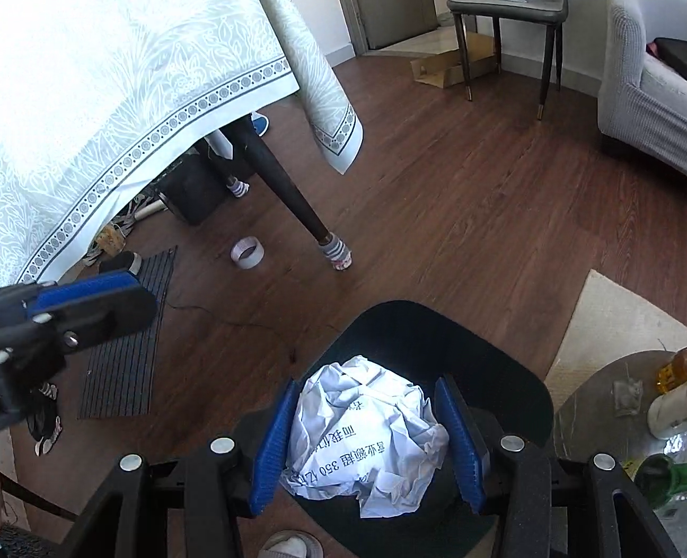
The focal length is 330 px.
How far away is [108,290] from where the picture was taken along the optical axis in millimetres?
120

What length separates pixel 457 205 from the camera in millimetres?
761

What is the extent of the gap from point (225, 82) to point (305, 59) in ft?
0.345

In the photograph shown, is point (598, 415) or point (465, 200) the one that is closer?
point (598, 415)

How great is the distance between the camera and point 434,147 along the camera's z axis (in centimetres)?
93.1

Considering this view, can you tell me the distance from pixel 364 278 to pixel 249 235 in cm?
39.5

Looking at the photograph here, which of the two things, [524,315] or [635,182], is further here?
[635,182]

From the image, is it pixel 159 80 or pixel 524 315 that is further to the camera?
pixel 524 315

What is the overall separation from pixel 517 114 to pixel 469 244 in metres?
0.698

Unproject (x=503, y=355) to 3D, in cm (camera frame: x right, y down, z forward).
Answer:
(14.3, 6.8, 26.0)

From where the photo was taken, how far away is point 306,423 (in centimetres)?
9.4

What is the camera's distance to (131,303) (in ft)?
0.342

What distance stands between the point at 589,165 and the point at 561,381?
70.3cm

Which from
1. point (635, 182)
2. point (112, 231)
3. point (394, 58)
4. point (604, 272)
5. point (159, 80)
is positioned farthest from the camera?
point (394, 58)

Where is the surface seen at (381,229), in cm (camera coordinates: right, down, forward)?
(9.1, -12.0, 78.0)

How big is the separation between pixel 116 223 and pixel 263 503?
148.6 centimetres

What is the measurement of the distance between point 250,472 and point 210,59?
15.08 inches

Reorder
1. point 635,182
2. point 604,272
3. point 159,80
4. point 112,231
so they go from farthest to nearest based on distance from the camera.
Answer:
point 112,231 > point 635,182 > point 604,272 > point 159,80

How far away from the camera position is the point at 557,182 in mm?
724

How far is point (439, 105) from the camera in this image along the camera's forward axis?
1.103 meters

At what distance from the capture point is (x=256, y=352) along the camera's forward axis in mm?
672

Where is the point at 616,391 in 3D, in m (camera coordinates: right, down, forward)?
(0.374, 0.150, 0.309)

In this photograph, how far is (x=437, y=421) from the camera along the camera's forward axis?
0.103 metres
